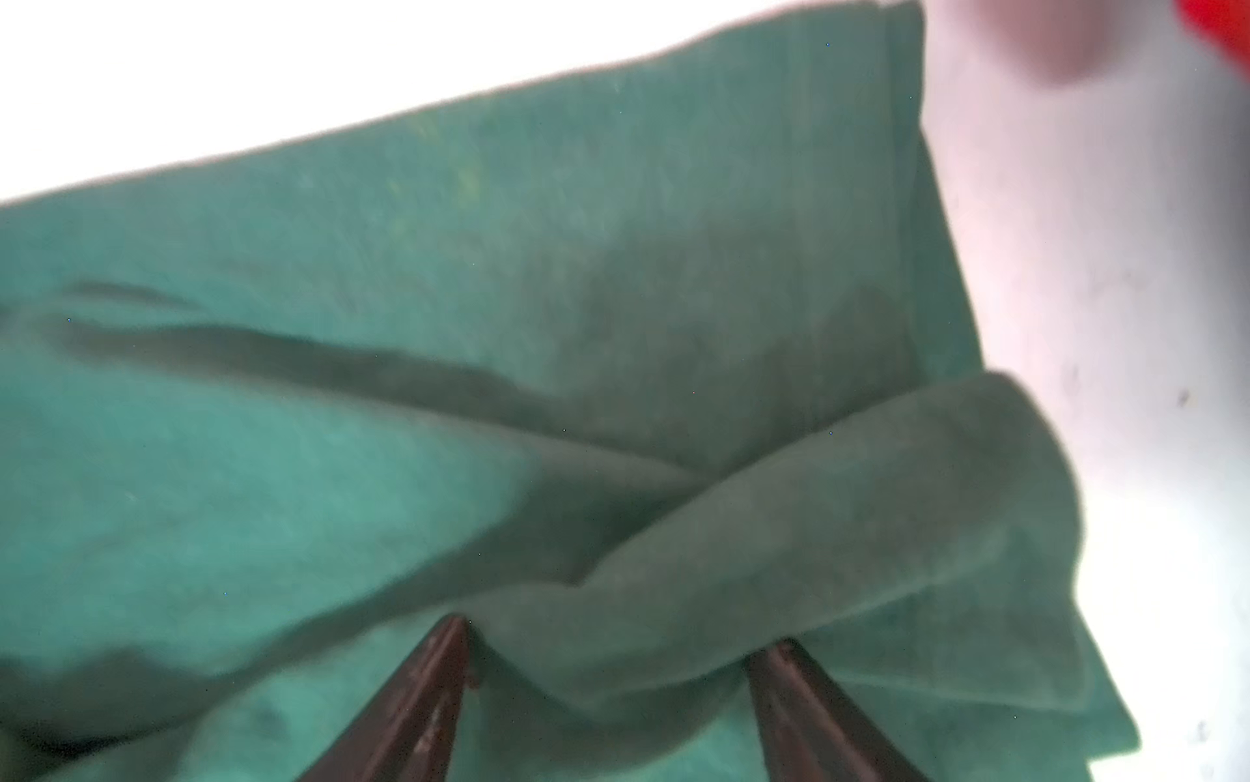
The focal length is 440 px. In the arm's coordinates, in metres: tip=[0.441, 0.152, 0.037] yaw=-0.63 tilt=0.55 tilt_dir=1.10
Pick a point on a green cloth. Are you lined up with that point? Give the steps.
Green cloth: pixel (544, 356)
Spot straight below the gripper: (605, 611)
Offset right in the picture ≈ -0.016 m
Offset up in the picture ≈ 0.059 m
Picture right, in the arm's axes = (cos(yaw), sin(yaw)) = (cos(-0.63), sin(-0.63)) = (0.808, -0.589)
Picture up, in the arm's axes = (-sin(yaw), cos(yaw)) = (0.589, 0.808)
Move = offset right * picture right + offset up * picture up = -0.016 * (0.808, -0.589) + 0.059 * (0.589, 0.808) = (0.022, 0.057) m
Goal = tip + move = (0.441, 0.152) + (0.022, 0.057) = (0.463, 0.209) m
Distance to move = sqrt(0.022^2 + 0.057^2) = 0.061 m
Lined up (within 0.02 m)? 0.061 >= 0.02, so no
